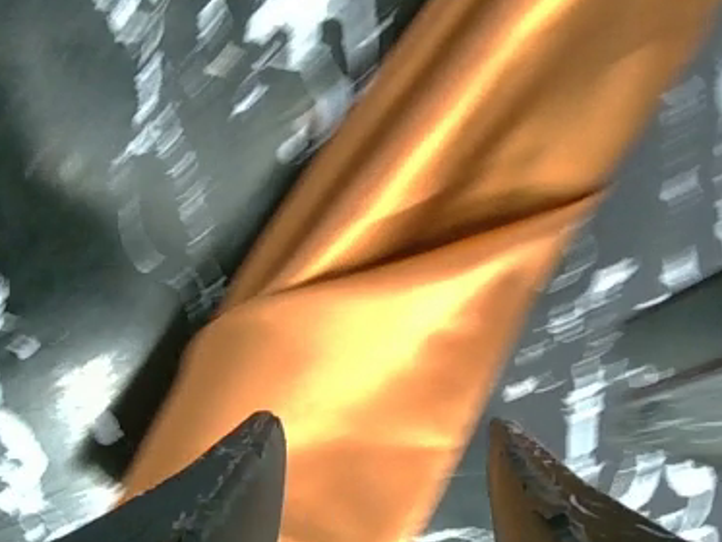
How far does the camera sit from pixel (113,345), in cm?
Pixel (113,345) lies at roughly 18.5cm from the camera.
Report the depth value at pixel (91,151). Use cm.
The depth of pixel (91,151) is 17.4cm.
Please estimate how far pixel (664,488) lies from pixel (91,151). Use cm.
A string stretched from pixel (664,488) to pixel (91,151) would measure 28.2cm.
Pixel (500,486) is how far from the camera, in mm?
In this image, the depth of pixel (500,486) is roughly 124mm.
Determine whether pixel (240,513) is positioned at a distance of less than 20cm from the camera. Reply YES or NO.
YES.
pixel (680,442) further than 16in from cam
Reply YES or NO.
NO.
